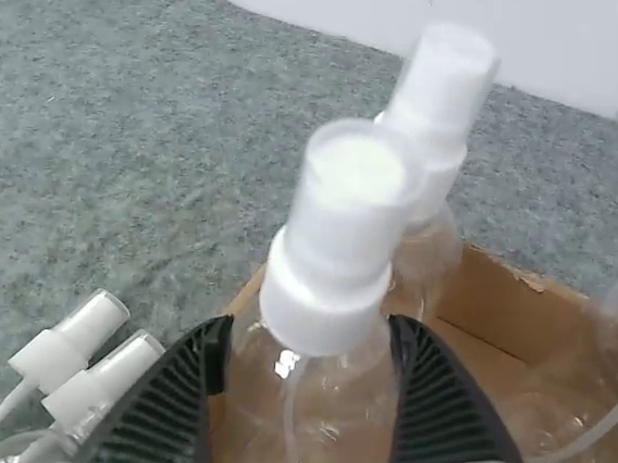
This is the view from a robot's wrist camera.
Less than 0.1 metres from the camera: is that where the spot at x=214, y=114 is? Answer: no
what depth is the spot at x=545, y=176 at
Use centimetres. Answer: From where the picture was taken, the spot at x=545, y=176 is about 30.2 centimetres away.
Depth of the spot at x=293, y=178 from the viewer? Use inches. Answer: The spot at x=293, y=178 lies at roughly 11.4 inches from the camera.
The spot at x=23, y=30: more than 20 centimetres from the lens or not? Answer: yes
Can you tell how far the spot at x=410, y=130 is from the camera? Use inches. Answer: The estimated depth of the spot at x=410, y=130 from the camera is 4.2 inches.
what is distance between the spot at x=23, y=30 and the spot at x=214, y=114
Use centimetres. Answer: From the spot at x=23, y=30 to the spot at x=214, y=114 it is 18.3 centimetres.
